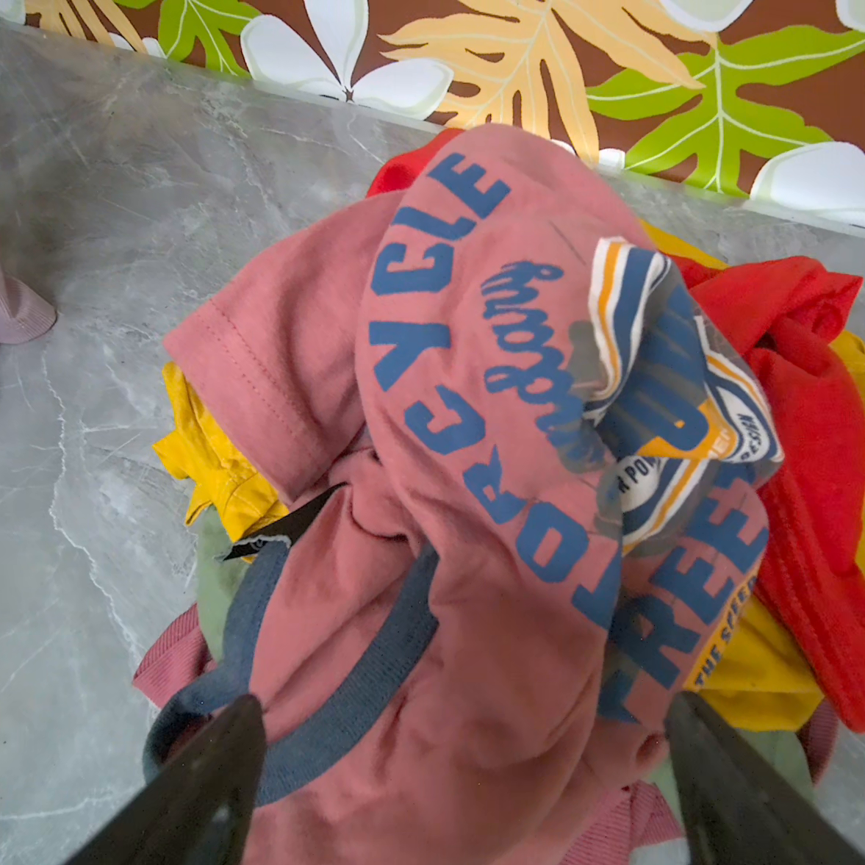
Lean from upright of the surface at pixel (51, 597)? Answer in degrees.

90 degrees

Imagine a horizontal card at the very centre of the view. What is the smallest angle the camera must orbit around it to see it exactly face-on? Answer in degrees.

29 degrees

